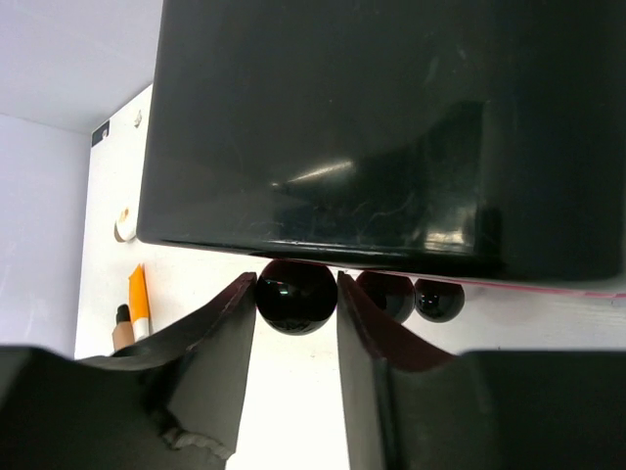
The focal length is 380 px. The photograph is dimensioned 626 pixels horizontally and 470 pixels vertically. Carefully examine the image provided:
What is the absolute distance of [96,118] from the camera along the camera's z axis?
805 mm

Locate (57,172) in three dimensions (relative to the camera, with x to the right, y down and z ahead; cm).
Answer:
(-56.5, -15.0, 83.6)

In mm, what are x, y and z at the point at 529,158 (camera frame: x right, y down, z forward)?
(39, -15, 69)

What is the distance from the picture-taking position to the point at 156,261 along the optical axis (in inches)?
22.54

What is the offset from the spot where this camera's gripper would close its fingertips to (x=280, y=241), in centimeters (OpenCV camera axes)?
(-0.3, -1.6, -4.4)

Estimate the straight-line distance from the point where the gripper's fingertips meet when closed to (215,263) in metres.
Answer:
0.33

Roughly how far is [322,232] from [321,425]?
0.28 meters

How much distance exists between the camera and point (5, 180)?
0.77 meters

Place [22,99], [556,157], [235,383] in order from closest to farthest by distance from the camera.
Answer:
[556,157] < [235,383] < [22,99]

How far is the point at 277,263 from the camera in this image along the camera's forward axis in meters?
0.15

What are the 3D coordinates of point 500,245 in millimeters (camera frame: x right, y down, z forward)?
(34, 1, 70)

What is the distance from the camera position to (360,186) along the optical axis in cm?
8.9

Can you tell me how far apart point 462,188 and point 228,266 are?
0.39m

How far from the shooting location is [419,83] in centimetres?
8.1

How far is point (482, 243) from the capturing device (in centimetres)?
7.0

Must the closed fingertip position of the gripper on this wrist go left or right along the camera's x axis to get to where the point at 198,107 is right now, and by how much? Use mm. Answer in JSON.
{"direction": "left", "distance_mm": 37}

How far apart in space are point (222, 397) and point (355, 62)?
3.46 inches

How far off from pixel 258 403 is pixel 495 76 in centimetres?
37.7

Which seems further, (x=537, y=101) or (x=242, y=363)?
(x=242, y=363)

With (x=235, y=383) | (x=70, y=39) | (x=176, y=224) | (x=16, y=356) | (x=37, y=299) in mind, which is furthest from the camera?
(x=37, y=299)

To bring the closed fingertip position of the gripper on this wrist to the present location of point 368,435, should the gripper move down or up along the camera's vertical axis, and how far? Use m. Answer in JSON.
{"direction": "down", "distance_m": 0.019}

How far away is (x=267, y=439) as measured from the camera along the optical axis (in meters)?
0.37

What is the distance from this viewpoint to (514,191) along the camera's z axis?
6.9 cm

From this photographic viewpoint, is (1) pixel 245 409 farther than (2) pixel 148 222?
Yes

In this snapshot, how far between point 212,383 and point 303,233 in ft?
0.14

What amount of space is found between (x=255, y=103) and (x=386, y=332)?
0.08m

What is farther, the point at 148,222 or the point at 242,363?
the point at 148,222
